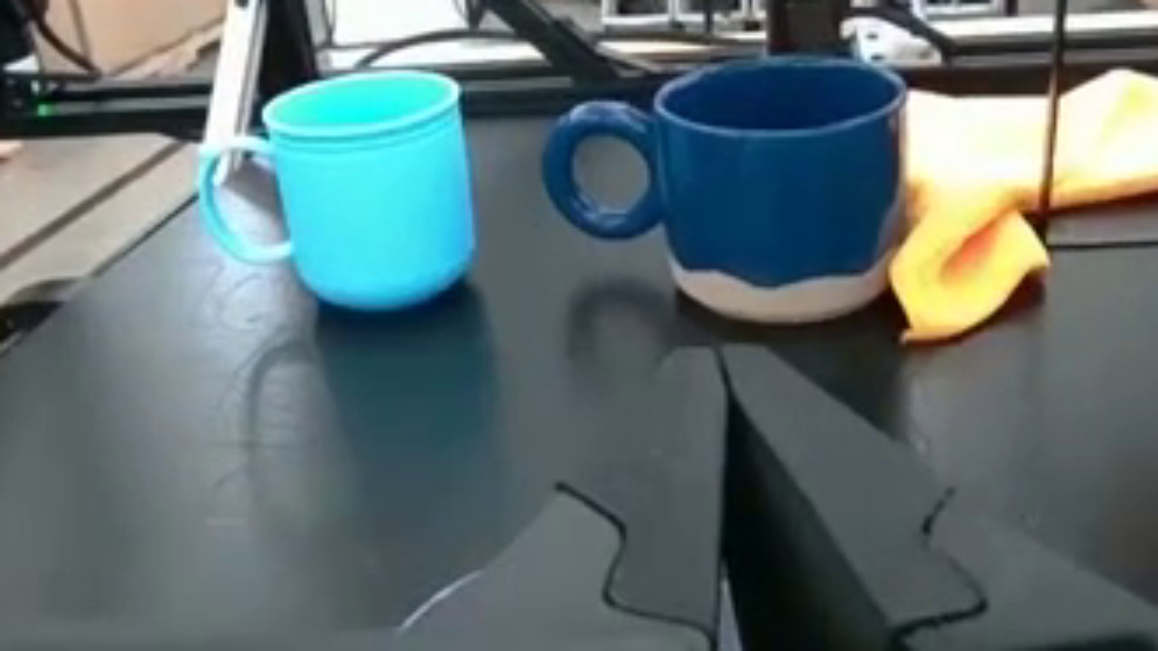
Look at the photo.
If someone pokes the right side of the light blue mug at x=362, y=145 from the camera's perspective, does it slide closer or farther with respect to the handle at x=592, y=120?

farther

Where would you grab the light blue mug at x=362, y=145, its left or right side, to pull it in toward the middle of the image?

right

